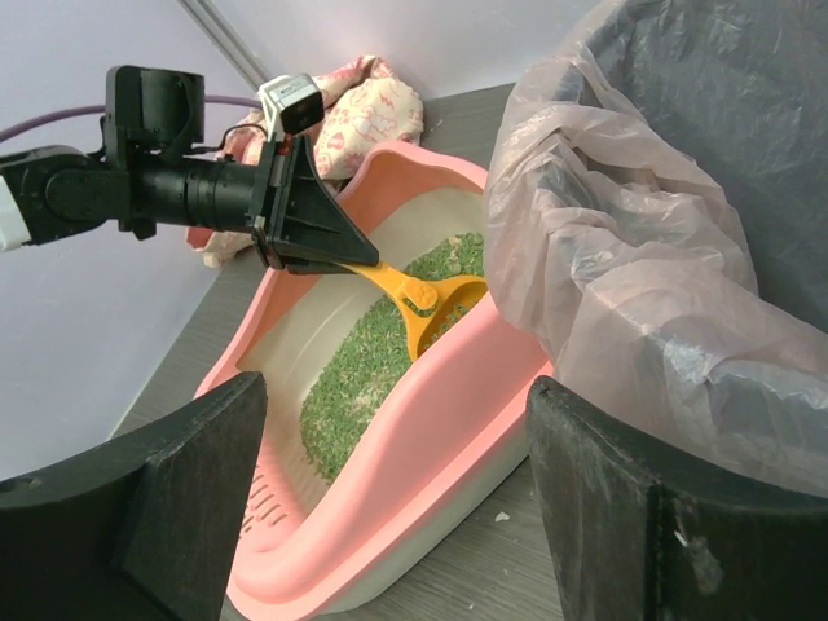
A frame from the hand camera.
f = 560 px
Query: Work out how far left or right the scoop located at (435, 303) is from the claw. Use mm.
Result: 29 mm to the right
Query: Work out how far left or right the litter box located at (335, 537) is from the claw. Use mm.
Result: 38 mm to the left
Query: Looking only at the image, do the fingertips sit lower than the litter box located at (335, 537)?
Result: no
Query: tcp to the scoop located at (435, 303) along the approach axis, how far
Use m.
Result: 0.206 m
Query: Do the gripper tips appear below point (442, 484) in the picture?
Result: no
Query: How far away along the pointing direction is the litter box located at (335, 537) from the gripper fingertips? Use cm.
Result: 3.5 cm
